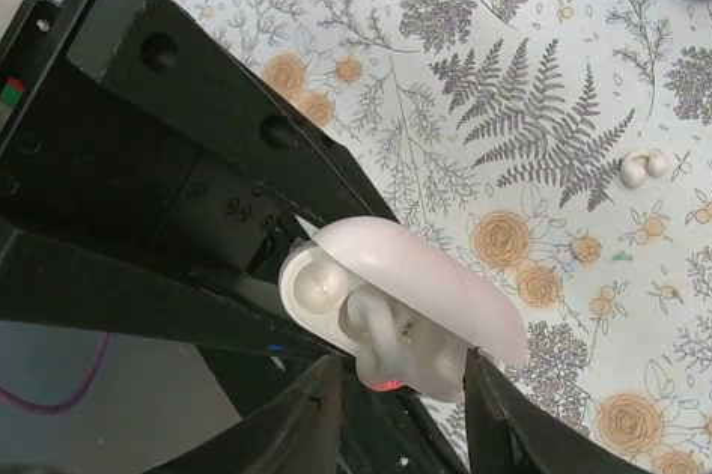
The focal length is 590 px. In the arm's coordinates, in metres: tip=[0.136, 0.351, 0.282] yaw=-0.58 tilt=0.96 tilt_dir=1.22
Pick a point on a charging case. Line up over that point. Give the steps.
Charging case: at (449, 310)
Where the gripper would land: (418, 363)
Gap right in the picture ~ 0.012 m
Gap up in the picture ~ 0.014 m
Picture right, in the arm's axes = (cos(yaw), sin(yaw)) = (cos(-0.58), sin(-0.58)) = (0.836, -0.548)
Picture up, in the arm's axes = (-sin(yaw), cos(yaw)) = (0.548, 0.836)
Move = gap right * picture right + gap up * picture up = 0.012 * (0.836, -0.548) + 0.014 * (0.548, 0.836) = (0.018, 0.005) m
Target = tip + move = (0.136, 0.351) + (0.018, 0.005) = (0.154, 0.356) m
Distance to move = sqrt(0.018**2 + 0.005**2) = 0.019 m
Lined up before the move (within 0.02 m)? 0.019 < 0.02, so yes
